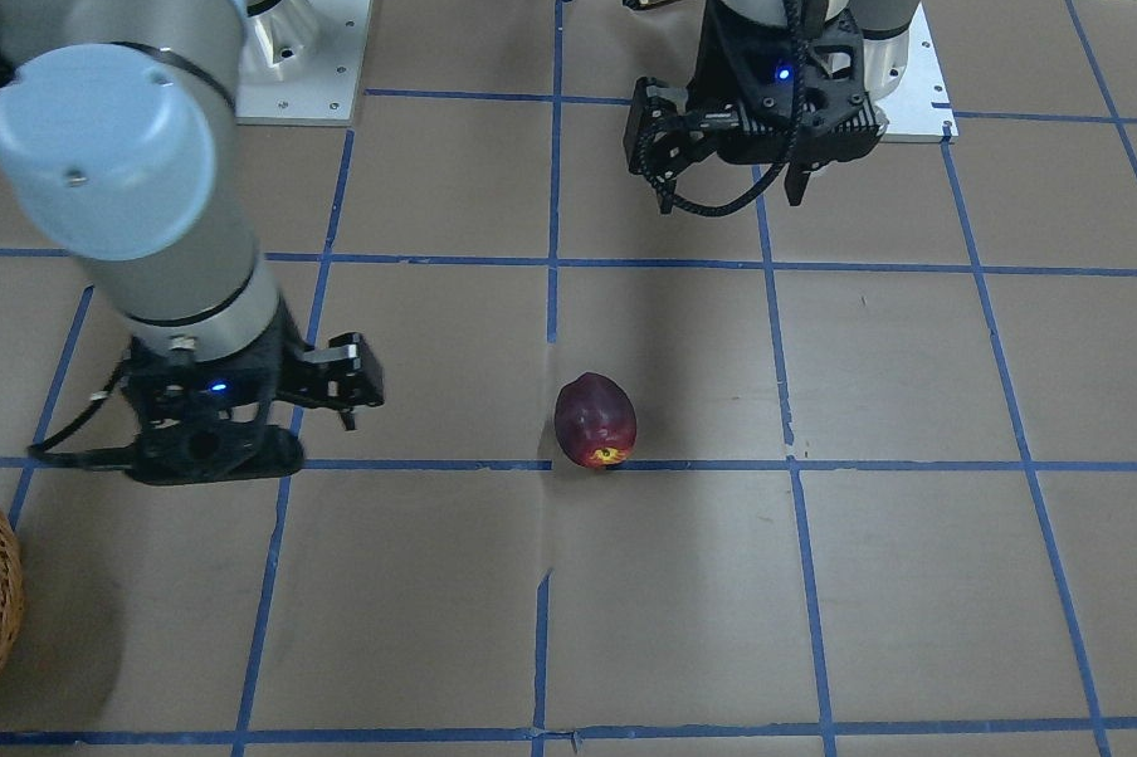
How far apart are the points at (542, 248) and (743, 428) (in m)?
0.302
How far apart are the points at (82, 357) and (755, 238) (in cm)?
72.2
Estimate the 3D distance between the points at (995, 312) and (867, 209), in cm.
18.7
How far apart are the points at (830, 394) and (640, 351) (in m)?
0.201
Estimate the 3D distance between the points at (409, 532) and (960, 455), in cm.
54.3
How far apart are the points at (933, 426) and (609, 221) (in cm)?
41.4
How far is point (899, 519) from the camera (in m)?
0.840
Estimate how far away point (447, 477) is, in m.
0.838
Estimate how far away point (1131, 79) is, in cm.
115.8
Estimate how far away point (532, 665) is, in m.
0.760
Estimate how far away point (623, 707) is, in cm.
74.6
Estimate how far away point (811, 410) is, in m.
0.898
